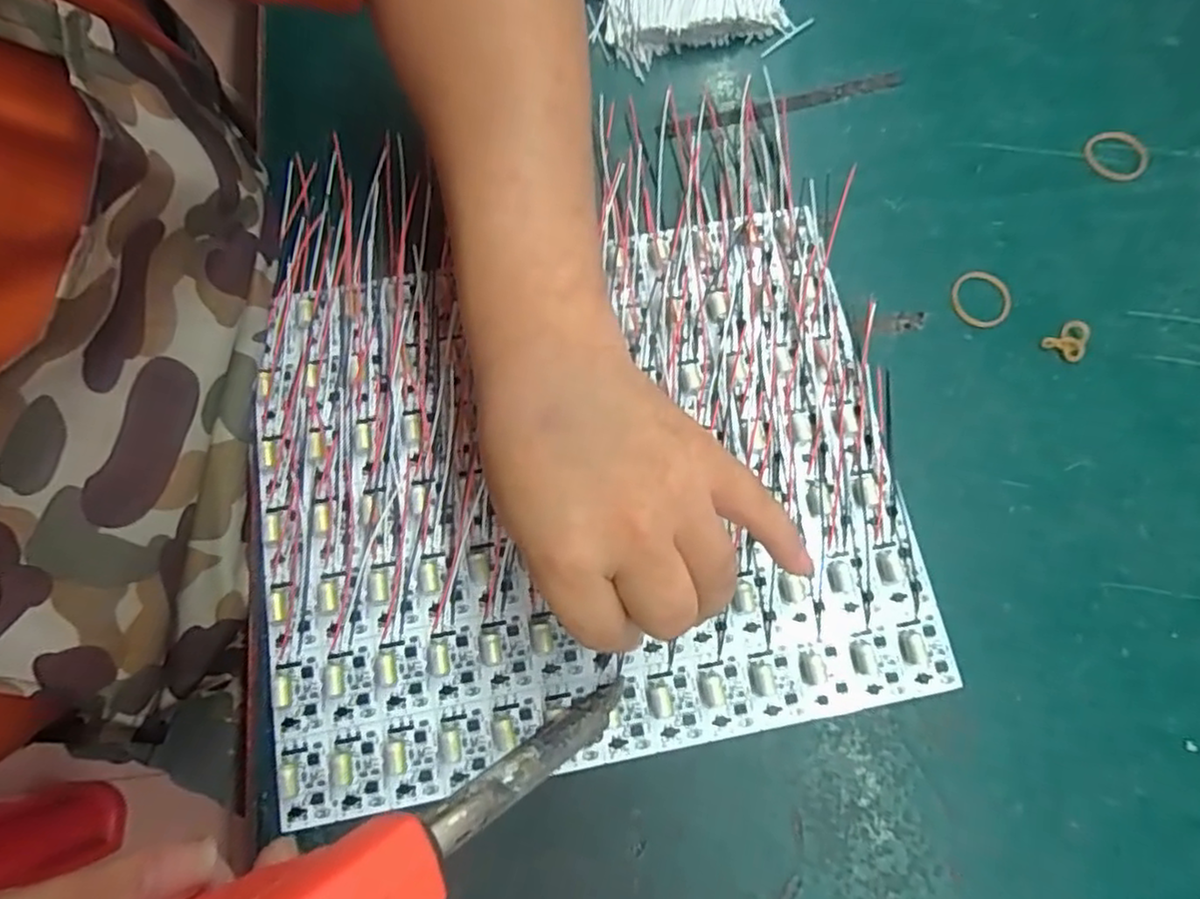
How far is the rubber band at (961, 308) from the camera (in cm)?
33.7
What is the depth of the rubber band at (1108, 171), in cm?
35.7
